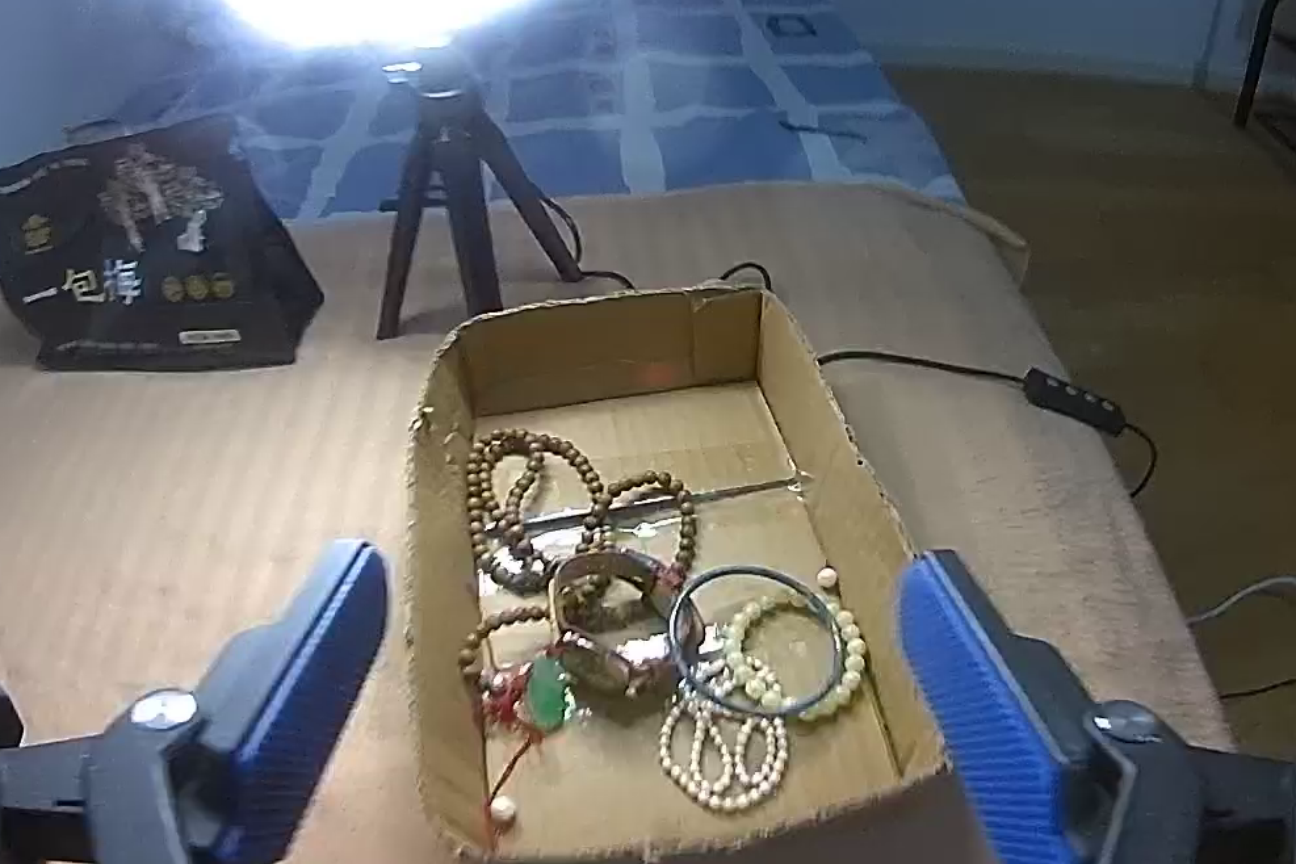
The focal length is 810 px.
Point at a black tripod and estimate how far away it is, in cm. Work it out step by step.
Location: (457, 139)
Edge pixels: (419, 79), (481, 313)
Size in pixels = √((481 − 419)² + (313 − 79)²) = 242 px
True size ≈ 12.5 cm
Depth = focal length × true size / size in pixels = 810 × 12.5 / 242 = 41.8 cm
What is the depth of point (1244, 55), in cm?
156.7
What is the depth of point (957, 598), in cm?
9.7
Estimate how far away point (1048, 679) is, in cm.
7.9
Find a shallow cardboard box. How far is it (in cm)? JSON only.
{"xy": [697, 382], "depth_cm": 43.7}
